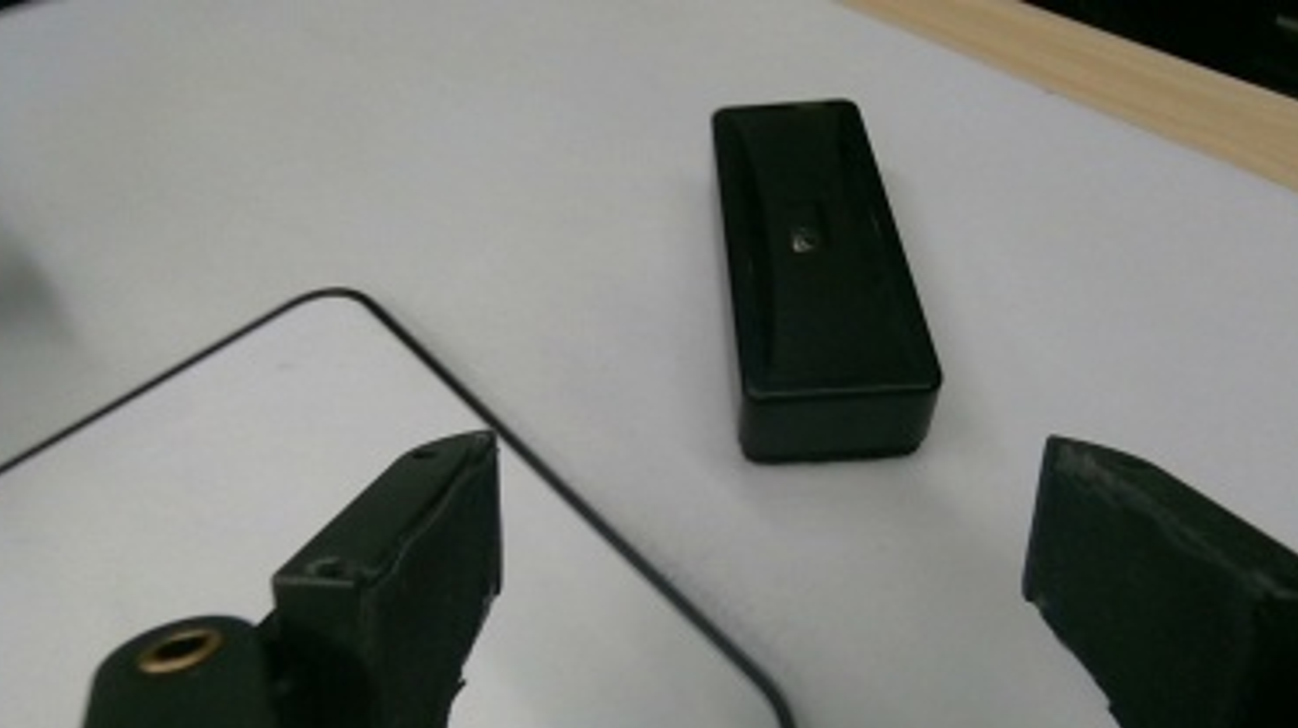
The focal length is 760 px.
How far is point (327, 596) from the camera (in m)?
0.06
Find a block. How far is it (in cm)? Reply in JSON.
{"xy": [823, 278], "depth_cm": 20.4}
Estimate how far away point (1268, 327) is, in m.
0.22
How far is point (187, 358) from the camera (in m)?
0.23
